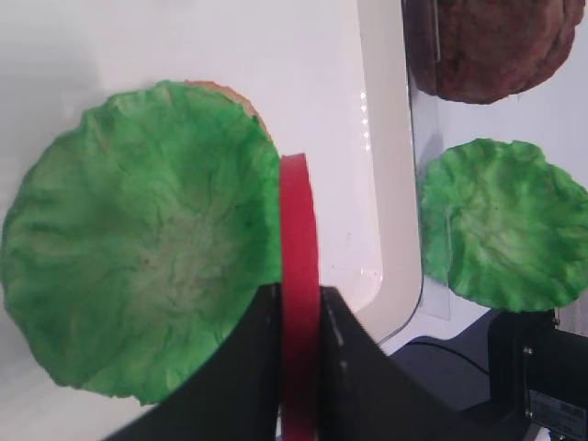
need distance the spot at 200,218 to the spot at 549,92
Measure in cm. 39
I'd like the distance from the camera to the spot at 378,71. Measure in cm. 26
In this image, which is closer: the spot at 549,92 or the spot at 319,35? spot at 319,35
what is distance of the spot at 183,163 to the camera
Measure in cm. 18
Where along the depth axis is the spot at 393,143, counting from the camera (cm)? 27
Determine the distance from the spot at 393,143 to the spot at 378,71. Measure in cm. 4
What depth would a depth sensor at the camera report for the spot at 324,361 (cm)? 9
